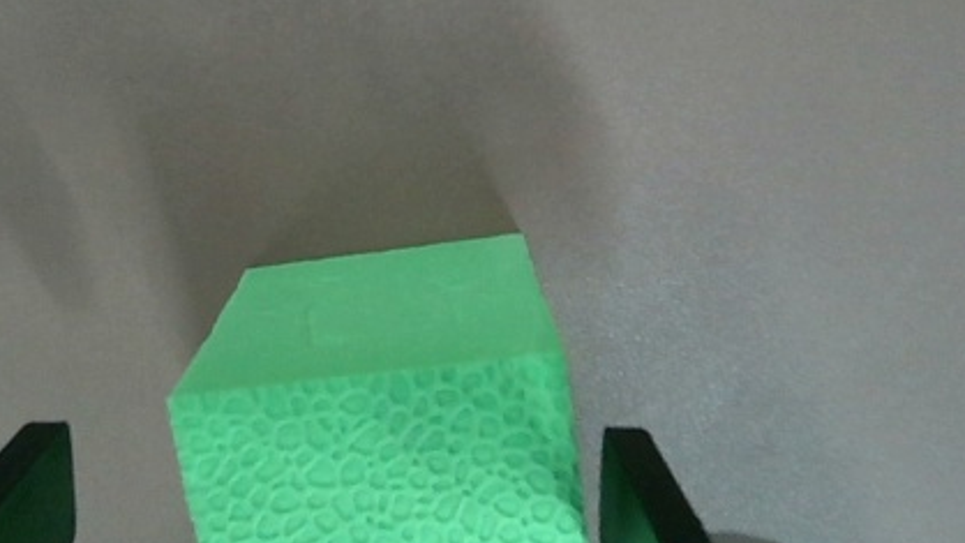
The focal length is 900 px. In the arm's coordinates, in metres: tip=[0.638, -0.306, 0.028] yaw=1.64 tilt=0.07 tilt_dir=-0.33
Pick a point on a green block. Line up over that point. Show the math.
Green block: at (379, 474)
Going straight down, the gripper lands at: (336, 477)
Gap right in the picture ≈ 0.009 m
Gap up in the picture ≈ 0.017 m
Picture right, in the arm's axes = (cos(yaw), sin(yaw)) = (cos(1.64), sin(1.64)) = (-0.069, 0.998)
Picture up, in the arm's axes = (-sin(yaw), cos(yaw)) = (-0.998, -0.069)
Move = gap right * picture right + gap up * picture up = 0.009 * (-0.069, 0.998) + 0.017 * (-0.998, -0.069) = (-0.018, 0.008) m
Goal = tip + move = (0.638, -0.306) + (-0.018, 0.008) = (0.620, -0.298) m
Distance to move = sqrt((-0.018)^2 + 0.008^2) = 0.01970 m
Lined up to begin with (within 0.02 m)? 0.01970 < 0.02, so yes
